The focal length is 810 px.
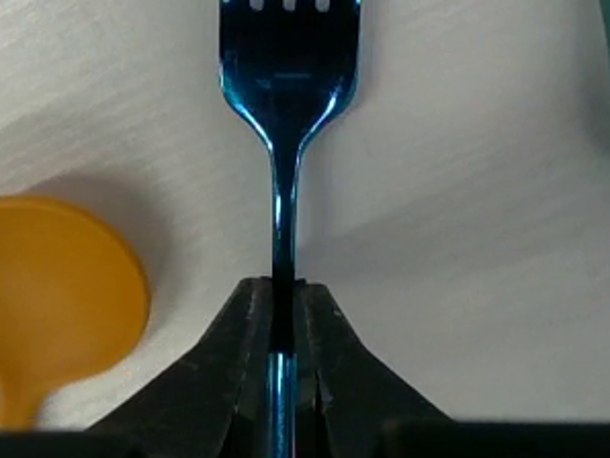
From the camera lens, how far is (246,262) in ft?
0.509

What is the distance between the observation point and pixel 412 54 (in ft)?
0.473

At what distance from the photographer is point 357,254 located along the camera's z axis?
6.13 inches

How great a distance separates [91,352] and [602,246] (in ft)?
0.329

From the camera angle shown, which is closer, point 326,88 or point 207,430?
point 207,430

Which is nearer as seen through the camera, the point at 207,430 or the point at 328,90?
the point at 207,430

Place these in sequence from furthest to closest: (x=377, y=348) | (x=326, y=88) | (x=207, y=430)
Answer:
(x=377, y=348), (x=326, y=88), (x=207, y=430)

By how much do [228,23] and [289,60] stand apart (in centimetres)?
1.2

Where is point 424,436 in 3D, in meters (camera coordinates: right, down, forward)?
(0.005, 0.009, 0.034)

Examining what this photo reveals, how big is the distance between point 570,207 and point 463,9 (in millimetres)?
43

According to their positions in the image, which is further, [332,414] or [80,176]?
[80,176]

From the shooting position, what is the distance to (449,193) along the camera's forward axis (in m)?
0.153

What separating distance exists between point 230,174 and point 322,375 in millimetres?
62

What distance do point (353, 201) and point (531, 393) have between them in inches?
2.17

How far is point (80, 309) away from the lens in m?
0.149

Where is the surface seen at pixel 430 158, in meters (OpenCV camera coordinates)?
(0.023, -0.013, 0.150)

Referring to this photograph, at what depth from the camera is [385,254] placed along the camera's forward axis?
0.156 meters

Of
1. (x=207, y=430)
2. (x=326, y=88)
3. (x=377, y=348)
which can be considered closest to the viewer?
(x=207, y=430)

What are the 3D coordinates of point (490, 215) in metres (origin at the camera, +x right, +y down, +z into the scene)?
(0.035, -0.003, 0.154)

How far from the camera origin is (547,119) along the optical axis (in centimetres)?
14.9

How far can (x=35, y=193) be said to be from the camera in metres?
0.149

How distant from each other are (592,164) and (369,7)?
0.052 metres

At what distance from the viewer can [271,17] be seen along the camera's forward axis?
0.134 metres
